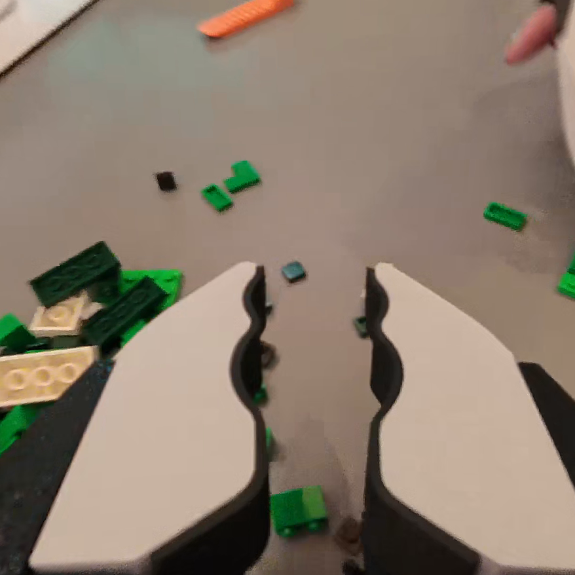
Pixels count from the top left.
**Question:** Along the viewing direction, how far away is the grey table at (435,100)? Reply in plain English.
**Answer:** The camera is separated from the grey table at (435,100) by 28.3 centimeters.

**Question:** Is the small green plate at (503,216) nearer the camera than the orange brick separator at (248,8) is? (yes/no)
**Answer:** Yes

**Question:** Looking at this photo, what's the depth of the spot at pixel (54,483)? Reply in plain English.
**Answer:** From the viewpoint of this photo, the spot at pixel (54,483) is 7.3 centimeters away.

